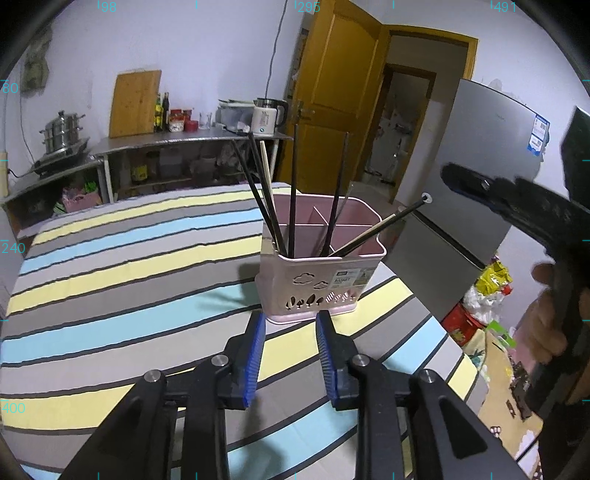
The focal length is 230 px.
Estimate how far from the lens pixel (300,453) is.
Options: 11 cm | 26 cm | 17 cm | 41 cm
17 cm
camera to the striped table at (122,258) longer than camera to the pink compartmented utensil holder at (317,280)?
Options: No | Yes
Yes
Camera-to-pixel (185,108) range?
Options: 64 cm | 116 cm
116 cm
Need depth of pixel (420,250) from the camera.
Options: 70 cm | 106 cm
106 cm
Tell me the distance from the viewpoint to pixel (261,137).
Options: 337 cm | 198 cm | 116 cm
116 cm
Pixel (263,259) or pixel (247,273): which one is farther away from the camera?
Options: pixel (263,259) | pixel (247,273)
pixel (247,273)
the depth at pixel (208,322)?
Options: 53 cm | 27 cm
27 cm
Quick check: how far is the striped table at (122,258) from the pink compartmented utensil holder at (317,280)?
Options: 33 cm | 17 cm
33 cm
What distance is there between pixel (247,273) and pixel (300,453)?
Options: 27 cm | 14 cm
27 cm
